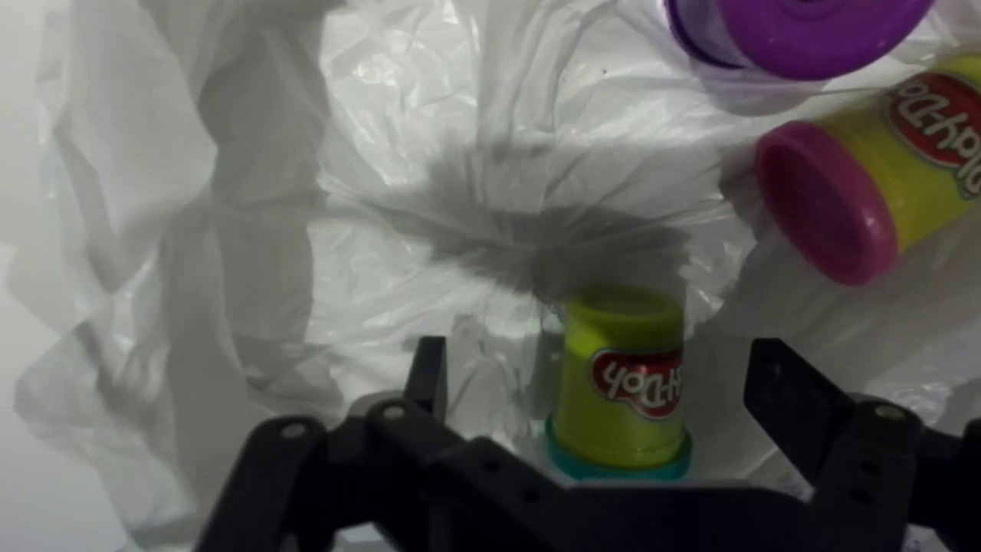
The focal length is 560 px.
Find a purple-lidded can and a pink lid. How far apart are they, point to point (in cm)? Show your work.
Purple-lidded can: at (828, 31), depth ≈ 11.6 cm
Pink lid: at (830, 205), depth ≈ 15.6 cm
Offset in the image plane ≈ 3.9 cm
Depth offset = 15.6 − 11.6 = 4.0 cm
Straight-line distance = √(offset in the image plane² + depth offset²) = √(3.9² + 4.0²) = 5.6 cm
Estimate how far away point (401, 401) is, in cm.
11.7
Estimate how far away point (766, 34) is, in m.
0.118
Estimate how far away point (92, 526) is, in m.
0.280
